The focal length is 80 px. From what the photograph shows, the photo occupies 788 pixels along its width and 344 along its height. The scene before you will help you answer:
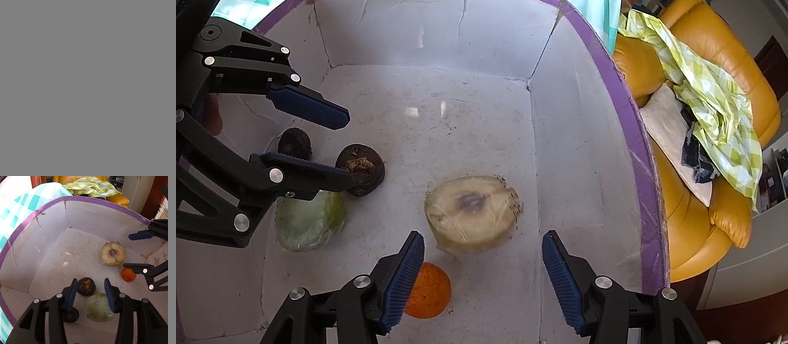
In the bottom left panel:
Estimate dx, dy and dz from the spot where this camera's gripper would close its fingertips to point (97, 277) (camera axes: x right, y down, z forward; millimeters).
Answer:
(19, 5, 51)

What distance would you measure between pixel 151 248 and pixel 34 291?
0.342 m

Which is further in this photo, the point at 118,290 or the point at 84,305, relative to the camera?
the point at 84,305

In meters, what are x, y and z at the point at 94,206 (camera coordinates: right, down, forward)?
(0.023, -0.130, 0.159)

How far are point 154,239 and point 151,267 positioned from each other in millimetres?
118

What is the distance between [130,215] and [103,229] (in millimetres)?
88

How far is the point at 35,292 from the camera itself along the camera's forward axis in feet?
0.527

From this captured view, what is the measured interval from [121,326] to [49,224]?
230 mm

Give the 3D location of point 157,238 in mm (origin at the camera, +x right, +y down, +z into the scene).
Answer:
(184, -56, 132)

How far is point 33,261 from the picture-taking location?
16.8cm

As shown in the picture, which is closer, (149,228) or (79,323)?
(149,228)

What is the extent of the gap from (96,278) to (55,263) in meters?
0.108

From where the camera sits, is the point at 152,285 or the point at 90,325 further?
the point at 90,325

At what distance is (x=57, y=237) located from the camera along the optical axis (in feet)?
0.744

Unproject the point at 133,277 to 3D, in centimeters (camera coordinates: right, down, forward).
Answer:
(10.9, 4.0, 14.7)

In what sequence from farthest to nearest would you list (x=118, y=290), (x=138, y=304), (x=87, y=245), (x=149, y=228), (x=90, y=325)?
(x=87, y=245)
(x=90, y=325)
(x=149, y=228)
(x=118, y=290)
(x=138, y=304)

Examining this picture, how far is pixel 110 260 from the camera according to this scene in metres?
0.169

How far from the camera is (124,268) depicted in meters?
0.164

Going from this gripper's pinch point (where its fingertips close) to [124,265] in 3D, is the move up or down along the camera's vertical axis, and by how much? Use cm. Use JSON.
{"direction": "up", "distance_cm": 2.7}

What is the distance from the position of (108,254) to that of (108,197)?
0.969 m

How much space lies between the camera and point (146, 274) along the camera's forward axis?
0.089 m

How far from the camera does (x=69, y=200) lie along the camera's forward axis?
0.161 meters

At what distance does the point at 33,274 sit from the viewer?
0.176 metres

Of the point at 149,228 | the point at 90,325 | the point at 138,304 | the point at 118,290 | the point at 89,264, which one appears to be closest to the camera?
the point at 138,304

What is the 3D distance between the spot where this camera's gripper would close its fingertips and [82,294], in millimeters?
38

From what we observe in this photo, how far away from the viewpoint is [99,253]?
210 millimetres

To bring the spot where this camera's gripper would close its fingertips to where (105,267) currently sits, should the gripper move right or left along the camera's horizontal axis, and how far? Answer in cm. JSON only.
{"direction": "right", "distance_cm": 4.2}
